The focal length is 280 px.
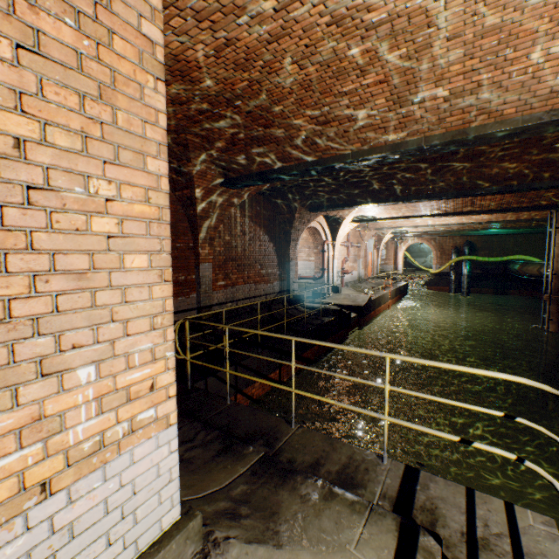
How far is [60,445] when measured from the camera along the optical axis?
1.28 meters

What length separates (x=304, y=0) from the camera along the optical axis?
99.0 inches

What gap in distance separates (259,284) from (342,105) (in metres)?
7.36

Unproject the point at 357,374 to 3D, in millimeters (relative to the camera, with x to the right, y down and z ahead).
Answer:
(4104, 4975, 14672)

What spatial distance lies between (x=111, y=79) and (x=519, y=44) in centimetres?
411

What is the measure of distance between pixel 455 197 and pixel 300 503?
9.61 meters

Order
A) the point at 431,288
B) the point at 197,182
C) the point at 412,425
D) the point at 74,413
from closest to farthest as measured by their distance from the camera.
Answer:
1. the point at 74,413
2. the point at 412,425
3. the point at 197,182
4. the point at 431,288

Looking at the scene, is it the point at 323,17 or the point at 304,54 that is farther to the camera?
the point at 304,54

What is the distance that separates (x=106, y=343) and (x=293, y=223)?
10.5 meters

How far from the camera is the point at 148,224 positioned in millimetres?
1600

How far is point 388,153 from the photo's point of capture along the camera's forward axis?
16.6 ft

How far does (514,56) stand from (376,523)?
199 inches

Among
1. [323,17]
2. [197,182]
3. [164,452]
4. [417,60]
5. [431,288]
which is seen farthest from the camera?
[431,288]

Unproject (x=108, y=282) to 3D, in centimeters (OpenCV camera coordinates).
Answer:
(-87, 2, 143)

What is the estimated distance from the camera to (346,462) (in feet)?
10.8

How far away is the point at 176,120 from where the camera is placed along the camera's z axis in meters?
4.82

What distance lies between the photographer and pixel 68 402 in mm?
1303

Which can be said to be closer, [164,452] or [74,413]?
[74,413]

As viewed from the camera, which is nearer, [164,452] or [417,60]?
[164,452]

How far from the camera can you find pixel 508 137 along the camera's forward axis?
4.41m

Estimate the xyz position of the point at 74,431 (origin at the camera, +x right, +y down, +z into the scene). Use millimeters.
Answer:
(-973, 720, 1328)

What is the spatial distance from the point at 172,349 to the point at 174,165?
5875 mm

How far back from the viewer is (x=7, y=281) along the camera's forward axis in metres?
1.11
